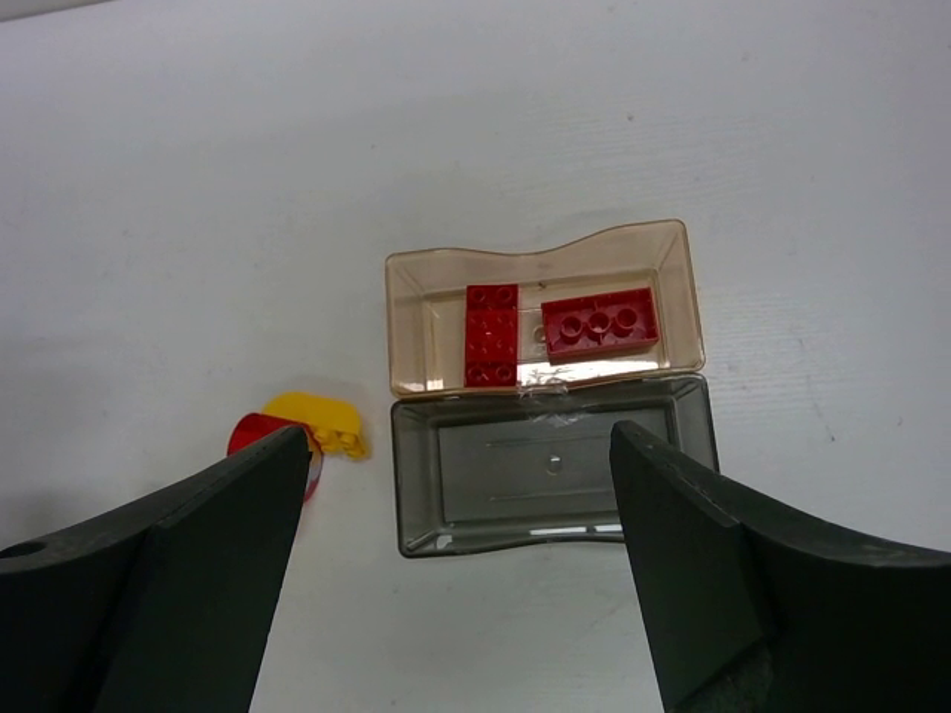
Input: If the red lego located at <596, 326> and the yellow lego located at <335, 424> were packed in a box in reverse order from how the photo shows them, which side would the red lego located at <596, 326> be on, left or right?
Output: left
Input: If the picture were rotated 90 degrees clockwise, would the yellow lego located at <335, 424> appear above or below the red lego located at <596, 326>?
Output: above
